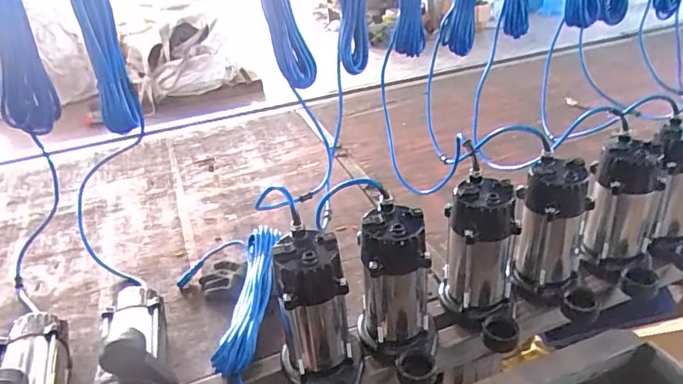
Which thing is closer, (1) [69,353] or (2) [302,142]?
(1) [69,353]

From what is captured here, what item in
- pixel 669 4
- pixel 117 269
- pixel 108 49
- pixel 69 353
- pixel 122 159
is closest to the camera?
pixel 108 49

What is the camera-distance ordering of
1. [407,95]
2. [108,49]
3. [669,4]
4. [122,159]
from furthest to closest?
[407,95], [122,159], [669,4], [108,49]

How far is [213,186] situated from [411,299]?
0.65 meters

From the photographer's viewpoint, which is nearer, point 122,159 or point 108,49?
point 108,49

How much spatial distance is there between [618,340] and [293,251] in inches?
20.13

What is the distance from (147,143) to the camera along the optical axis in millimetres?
1463

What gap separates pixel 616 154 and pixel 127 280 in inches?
35.25

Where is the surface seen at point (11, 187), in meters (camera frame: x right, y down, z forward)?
(-0.839, -0.010, 1.292)

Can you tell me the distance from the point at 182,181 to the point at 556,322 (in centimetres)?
93.0

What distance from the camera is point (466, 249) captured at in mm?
752

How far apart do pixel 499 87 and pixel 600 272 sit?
68.0cm

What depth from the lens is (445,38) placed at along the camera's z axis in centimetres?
102.1

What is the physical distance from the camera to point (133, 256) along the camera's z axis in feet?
3.45

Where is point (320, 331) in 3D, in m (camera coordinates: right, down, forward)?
(-0.032, 0.215, 0.781)

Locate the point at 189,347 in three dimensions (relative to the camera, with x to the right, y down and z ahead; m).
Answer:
(-0.250, 0.255, 0.833)

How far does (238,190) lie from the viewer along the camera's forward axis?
1.23m

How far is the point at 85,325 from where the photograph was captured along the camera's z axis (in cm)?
89.3

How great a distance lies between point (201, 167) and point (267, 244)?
47.3 centimetres

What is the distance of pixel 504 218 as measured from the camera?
0.72 m

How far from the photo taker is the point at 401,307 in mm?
811

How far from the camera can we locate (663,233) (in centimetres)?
89.3

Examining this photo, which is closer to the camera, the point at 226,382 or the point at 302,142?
the point at 226,382
